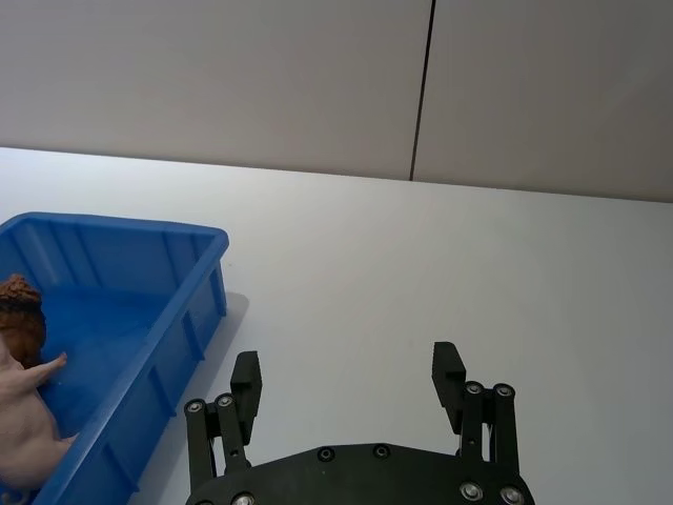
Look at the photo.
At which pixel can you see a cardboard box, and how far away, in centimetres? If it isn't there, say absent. absent
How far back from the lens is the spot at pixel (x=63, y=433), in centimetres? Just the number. 25
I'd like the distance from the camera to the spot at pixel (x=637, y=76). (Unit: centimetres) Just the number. 44
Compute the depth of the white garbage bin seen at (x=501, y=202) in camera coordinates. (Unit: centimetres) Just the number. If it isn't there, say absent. absent
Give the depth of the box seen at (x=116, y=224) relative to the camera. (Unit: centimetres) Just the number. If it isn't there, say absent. 32
